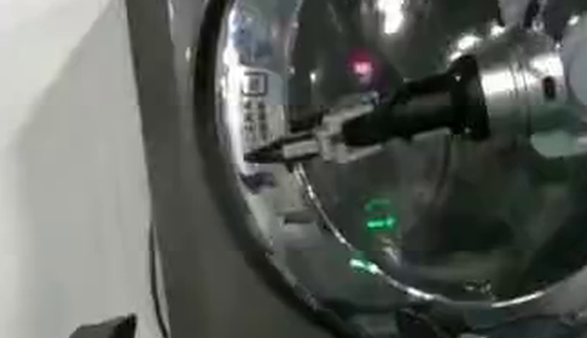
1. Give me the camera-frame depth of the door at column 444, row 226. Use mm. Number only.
694
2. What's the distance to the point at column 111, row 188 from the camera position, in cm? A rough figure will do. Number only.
120
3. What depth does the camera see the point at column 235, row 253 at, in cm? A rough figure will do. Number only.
59
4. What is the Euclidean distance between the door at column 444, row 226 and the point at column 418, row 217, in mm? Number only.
32
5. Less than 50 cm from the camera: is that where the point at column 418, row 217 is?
no
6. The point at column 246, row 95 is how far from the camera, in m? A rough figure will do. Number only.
0.58
